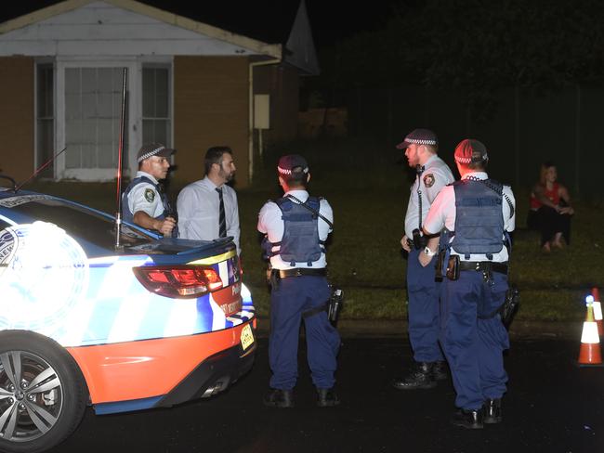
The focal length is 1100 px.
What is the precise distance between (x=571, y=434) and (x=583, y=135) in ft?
48.8

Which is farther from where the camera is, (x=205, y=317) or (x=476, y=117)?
(x=476, y=117)

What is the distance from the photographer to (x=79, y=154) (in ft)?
72.3

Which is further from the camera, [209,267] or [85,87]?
[85,87]

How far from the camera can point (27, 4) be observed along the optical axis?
2536cm

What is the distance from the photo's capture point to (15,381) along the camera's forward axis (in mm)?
6074

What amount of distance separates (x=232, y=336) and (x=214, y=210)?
6.79 ft

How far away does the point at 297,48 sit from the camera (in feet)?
90.0

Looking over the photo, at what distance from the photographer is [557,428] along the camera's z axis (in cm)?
689

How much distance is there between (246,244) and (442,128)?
13.1 meters

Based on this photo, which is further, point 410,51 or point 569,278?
point 410,51

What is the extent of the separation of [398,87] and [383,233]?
14698mm

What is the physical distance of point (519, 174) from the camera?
2341 cm

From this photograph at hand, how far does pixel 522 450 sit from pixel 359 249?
8081 mm

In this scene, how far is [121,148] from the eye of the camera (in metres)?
6.27

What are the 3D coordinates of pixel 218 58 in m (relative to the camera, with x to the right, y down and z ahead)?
(-1.65, -3.34, 21.69)

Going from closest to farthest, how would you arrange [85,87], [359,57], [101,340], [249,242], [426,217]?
[101,340] < [426,217] < [249,242] < [85,87] < [359,57]

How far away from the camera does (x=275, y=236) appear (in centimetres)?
727

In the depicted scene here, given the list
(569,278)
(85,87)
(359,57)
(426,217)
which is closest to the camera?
(426,217)

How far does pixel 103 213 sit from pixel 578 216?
40.7 feet

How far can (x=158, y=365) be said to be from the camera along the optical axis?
6.04 meters

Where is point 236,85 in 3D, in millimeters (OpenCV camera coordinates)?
(-1300, -2793, 21734)

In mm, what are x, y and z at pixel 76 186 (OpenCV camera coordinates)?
(-4458, -800, 21672)
